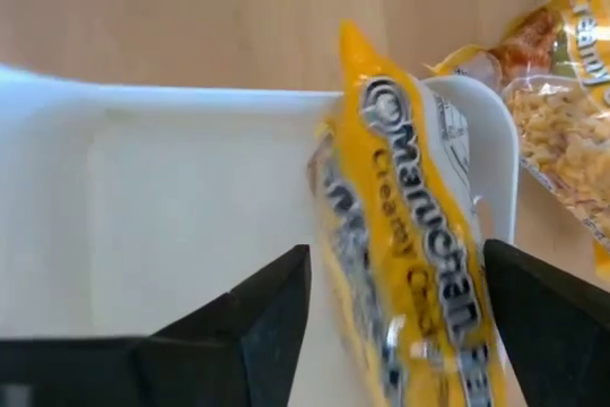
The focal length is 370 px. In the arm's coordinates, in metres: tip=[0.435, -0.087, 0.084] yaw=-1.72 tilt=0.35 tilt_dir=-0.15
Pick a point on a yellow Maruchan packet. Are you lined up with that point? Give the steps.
Yellow Maruchan packet: pixel (399, 236)
Going straight down, the gripper lands at: (393, 266)
Error right in the image: about 0.000 m
Error up in the image: about 0.011 m
Image right, in the arm's axes = (cos(yaw), sin(yaw)) = (cos(-1.72), sin(-1.72)) = (-0.149, -0.989)
Image up, in the arm's axes = (-sin(yaw), cos(yaw)) = (0.989, -0.149)
Move = error right * image right + error up * image up = 0.000 * (-0.149, -0.989) + 0.011 * (0.989, -0.149) = (0.011, -0.002) m
Goal = tip + move = (0.435, -0.087) + (0.011, -0.002) = (0.446, -0.089) m
Distance to move = sqrt(0.011^2 + (-0.002)^2) = 0.011 m
Lined up (within 0.02 m)? 0.011 < 0.02, so yes
